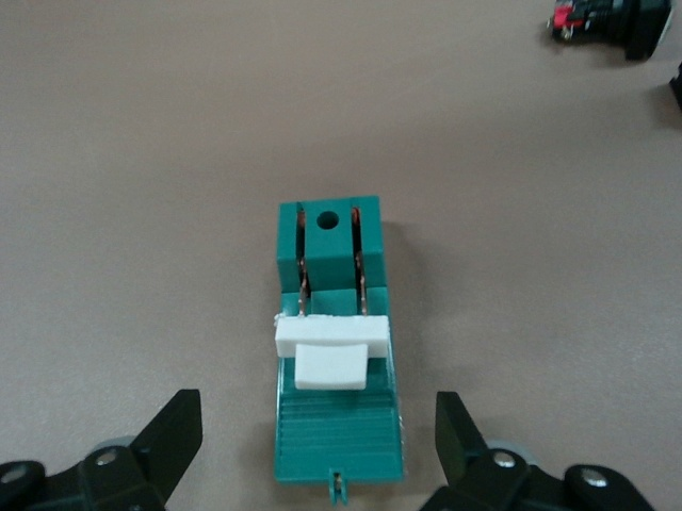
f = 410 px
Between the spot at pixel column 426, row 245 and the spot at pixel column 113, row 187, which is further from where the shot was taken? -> Checking the spot at pixel column 113, row 187 against the spot at pixel column 426, row 245, the farther from the camera turns out to be the spot at pixel column 113, row 187.
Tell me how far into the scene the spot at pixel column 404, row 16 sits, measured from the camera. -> The z-distance from the camera to the spot at pixel column 404, row 16 is 30.2 cm.
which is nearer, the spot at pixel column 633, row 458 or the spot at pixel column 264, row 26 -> From the camera's viewpoint, the closer of the spot at pixel column 633, row 458 and the spot at pixel column 264, row 26 is the spot at pixel column 633, row 458.
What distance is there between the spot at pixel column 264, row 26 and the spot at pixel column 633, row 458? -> The spot at pixel column 633, row 458 lies at a distance from the spot at pixel column 264, row 26 of about 34.2 cm.
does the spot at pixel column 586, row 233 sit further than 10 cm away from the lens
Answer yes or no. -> Yes
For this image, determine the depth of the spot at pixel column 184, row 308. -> The spot at pixel column 184, row 308 lies at roughly 20.1 cm from the camera.
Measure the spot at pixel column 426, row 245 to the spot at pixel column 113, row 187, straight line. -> distance from the spot at pixel column 426, row 245 to the spot at pixel column 113, row 187 is roughly 18.6 cm
